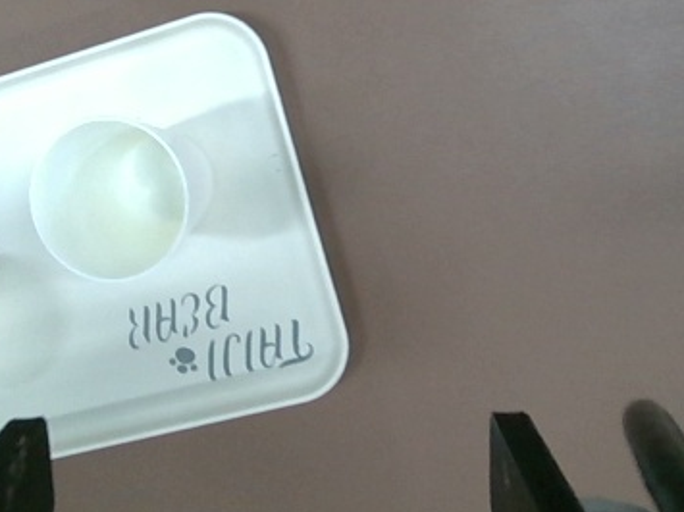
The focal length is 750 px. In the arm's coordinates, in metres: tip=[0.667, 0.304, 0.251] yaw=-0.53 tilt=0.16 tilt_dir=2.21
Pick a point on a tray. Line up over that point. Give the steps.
Tray: pixel (230, 330)
Spot straight below the gripper: (363, 238)
Offset right in the picture ≈ -0.075 m
Offset up in the picture ≈ -0.053 m
Picture right, in the arm's axes = (cos(yaw), sin(yaw)) = (cos(-0.53), sin(-0.53)) = (0.863, -0.506)
Picture up, in the arm's axes = (-sin(yaw), cos(yaw)) = (0.506, 0.863)
Move = offset right × picture right + offset up × picture up = -0.075 × (0.863, -0.506) + (-0.053) × (0.506, 0.863) = (-0.092, -0.008) m
Target = tip + move = (0.667, 0.304) + (-0.092, -0.008) = (0.575, 0.296) m
Length of the move = √((-0.092)² + (-0.008)²) = 0.092 m
Lined up before the move (within 0.02 m)? 0.092 ≥ 0.02, so no
